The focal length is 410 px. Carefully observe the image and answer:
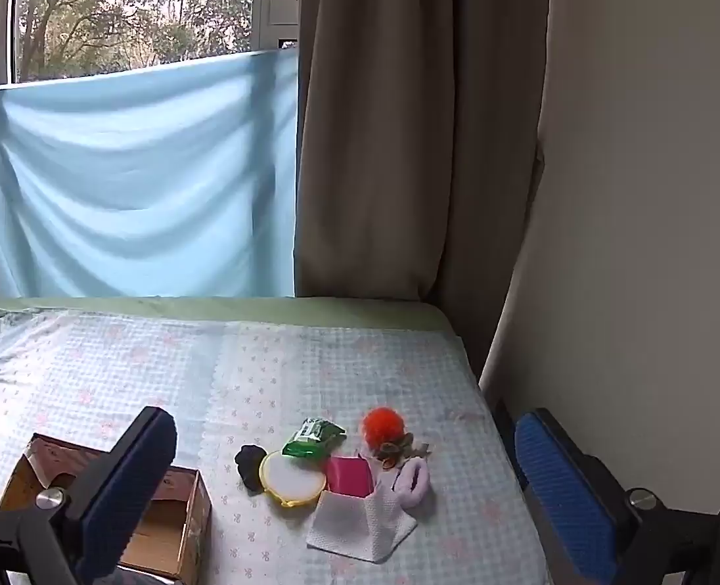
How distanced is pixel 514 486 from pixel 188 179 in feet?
3.656

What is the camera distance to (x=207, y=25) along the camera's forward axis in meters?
0.910

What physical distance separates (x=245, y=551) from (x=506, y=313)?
2.769 feet

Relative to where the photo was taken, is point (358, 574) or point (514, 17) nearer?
point (358, 574)

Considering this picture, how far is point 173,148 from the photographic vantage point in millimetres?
1018

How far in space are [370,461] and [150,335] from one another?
1.920 feet

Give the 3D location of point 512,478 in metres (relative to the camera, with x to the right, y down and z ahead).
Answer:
(0.267, 0.318, 0.611)

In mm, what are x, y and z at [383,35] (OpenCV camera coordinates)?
(53, -530, 712)

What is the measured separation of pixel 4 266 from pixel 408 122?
1.519m

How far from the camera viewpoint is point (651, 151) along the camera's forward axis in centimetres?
49.3

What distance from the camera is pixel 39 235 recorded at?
1.075 m

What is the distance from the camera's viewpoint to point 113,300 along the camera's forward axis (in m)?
0.979

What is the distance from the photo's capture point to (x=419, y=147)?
0.840m

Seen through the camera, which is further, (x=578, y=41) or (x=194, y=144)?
(x=194, y=144)

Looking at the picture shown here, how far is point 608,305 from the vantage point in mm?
628

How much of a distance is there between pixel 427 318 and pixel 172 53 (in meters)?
1.048

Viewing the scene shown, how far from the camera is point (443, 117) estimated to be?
2.720ft

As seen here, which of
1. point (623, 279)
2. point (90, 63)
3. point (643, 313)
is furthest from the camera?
point (90, 63)

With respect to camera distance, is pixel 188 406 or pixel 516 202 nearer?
pixel 188 406

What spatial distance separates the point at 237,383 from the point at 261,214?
0.571 m

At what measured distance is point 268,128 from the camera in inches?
40.62

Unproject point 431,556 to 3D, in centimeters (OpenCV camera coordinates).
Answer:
(11.1, 38.9, 50.0)

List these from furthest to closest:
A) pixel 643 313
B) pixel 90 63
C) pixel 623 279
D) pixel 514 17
pixel 90 63, pixel 514 17, pixel 623 279, pixel 643 313
